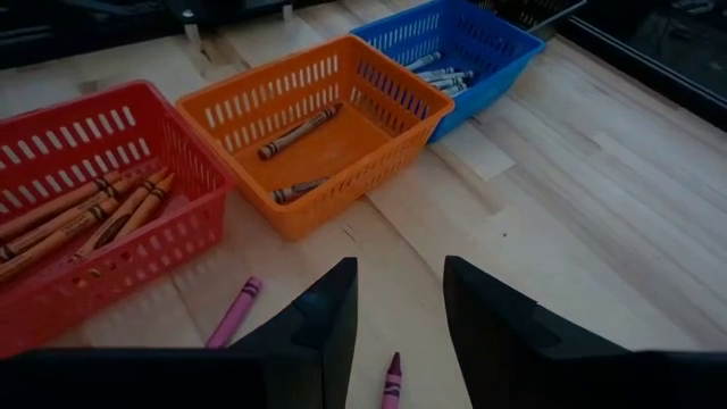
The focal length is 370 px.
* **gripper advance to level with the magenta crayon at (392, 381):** 5.4 centimetres
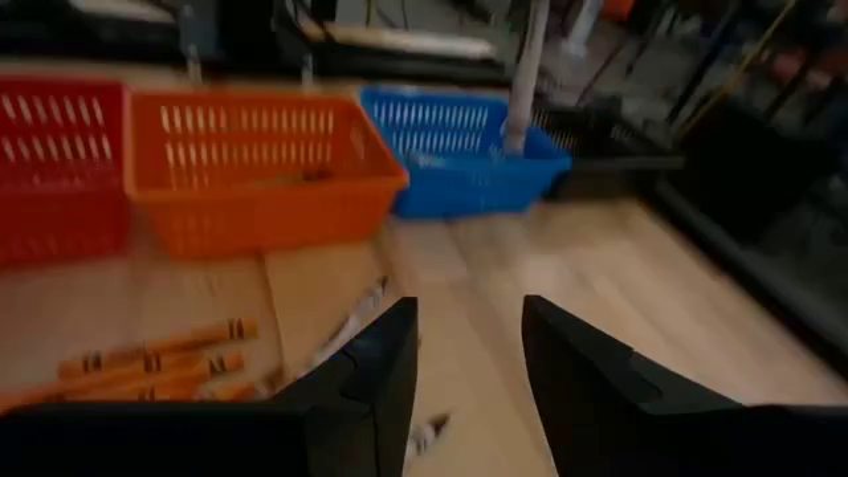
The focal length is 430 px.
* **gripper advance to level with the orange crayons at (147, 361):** 7.0 centimetres
